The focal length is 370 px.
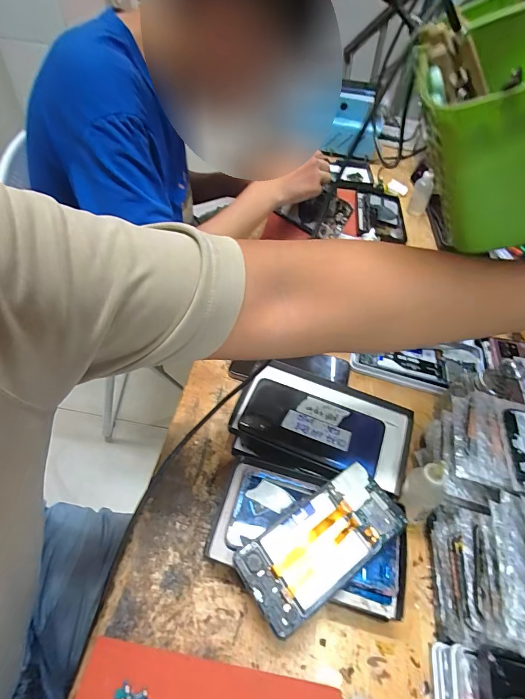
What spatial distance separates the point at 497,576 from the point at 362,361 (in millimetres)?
279

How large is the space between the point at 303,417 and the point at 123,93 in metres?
0.458

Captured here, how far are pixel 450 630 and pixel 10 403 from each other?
0.380 metres

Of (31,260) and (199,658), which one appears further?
(199,658)

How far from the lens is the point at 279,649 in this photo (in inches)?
12.41

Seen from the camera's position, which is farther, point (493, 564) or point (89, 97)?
point (89, 97)

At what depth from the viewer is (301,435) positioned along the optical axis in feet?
1.337

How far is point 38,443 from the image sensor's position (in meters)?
0.262

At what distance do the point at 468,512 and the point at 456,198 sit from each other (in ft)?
0.889

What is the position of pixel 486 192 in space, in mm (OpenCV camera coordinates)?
(146, -102, 244)

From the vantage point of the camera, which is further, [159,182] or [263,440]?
[159,182]

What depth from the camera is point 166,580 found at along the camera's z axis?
33.8 centimetres

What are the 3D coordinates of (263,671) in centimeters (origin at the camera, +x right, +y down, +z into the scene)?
(0.1, 26.2, 30.3)

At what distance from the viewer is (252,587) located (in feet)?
1.016

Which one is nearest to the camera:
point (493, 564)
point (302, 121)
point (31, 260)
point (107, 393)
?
point (31, 260)

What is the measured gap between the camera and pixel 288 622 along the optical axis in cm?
29.6

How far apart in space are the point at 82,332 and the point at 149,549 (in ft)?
0.791

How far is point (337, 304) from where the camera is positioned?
0.273m

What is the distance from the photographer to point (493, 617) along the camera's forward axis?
0.882ft

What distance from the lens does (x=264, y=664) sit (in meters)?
0.307

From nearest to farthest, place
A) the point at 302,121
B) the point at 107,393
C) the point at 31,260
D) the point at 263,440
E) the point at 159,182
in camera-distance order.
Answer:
the point at 31,260, the point at 263,440, the point at 159,182, the point at 302,121, the point at 107,393

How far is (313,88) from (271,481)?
2.799 ft

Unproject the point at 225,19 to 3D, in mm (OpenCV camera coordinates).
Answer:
(-70, -624, 704)
